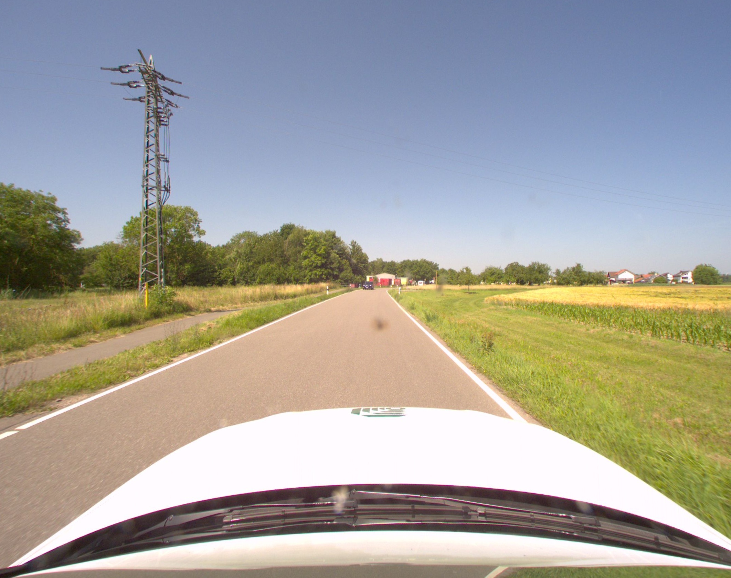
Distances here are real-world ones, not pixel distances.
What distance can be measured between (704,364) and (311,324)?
11.6 meters

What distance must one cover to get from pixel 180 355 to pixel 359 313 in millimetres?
9144

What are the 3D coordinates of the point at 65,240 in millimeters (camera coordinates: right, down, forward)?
(-35557, -5649, 40315)

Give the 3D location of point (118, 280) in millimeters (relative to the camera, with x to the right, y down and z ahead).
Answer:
(-39364, -1444, 54352)

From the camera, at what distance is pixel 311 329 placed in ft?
35.7

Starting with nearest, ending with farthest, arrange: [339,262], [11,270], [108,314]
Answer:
[108,314] < [11,270] < [339,262]

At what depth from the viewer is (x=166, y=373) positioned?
5.89 meters

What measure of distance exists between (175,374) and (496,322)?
16.6 meters

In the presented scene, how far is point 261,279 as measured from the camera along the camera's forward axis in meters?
70.4

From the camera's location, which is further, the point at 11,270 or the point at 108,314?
the point at 11,270

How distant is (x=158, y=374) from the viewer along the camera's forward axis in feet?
19.0

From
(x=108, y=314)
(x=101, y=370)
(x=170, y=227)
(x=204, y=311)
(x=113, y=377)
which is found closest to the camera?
(x=113, y=377)

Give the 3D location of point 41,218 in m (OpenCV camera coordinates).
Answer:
(-35.99, -7.73, 37.78)

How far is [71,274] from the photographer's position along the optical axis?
44.3 m

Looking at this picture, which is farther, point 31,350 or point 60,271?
point 60,271

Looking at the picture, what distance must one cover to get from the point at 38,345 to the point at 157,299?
8.86 metres

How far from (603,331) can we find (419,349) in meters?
11.1

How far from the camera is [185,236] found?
60.8 metres

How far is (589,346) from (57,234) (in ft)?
175

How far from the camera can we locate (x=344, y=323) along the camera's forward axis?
12197mm

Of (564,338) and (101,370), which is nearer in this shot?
(101,370)

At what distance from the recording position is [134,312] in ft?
50.6

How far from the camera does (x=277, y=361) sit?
259 inches
